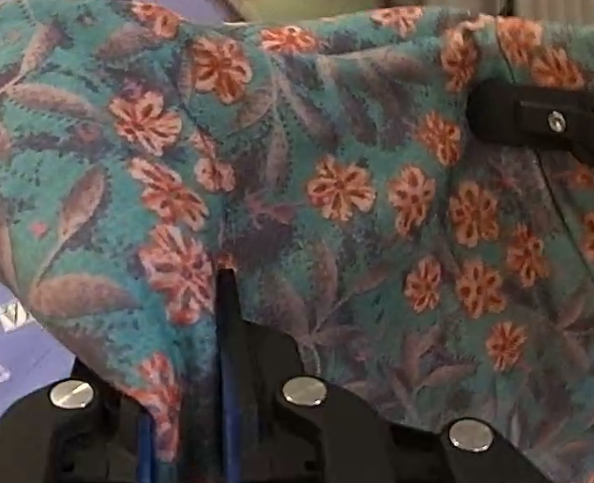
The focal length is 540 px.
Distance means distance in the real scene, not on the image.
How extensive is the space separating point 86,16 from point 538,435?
0.610 ft

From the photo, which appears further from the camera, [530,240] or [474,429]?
[530,240]

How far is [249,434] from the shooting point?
77mm

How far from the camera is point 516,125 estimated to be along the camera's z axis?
14.7 centimetres

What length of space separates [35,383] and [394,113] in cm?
57.1

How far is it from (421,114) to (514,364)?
0.283 feet

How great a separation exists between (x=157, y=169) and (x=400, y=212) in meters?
0.073

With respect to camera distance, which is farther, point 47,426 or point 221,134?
point 221,134

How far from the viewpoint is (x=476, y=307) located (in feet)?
0.535

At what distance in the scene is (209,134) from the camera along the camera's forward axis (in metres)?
0.121

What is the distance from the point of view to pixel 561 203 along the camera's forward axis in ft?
0.527

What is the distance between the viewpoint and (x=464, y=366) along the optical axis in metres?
0.162

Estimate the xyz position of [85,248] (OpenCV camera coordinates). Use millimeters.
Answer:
(-34, 2, 82)

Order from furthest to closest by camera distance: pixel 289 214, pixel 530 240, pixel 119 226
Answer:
1. pixel 530 240
2. pixel 289 214
3. pixel 119 226

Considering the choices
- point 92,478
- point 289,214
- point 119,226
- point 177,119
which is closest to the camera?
point 92,478

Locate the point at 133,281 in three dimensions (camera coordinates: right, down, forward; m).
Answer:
(-0.026, 0.007, 0.083)

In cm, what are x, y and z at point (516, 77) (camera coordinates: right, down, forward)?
(6.9, -4.7, 15.2)

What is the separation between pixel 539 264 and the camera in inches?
6.43

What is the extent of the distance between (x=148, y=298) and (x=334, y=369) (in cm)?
7.3

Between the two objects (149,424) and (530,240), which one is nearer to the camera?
(149,424)

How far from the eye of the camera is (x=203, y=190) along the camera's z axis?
0.349ft

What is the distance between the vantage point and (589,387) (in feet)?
0.534

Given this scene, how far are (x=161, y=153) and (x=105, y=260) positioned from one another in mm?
29
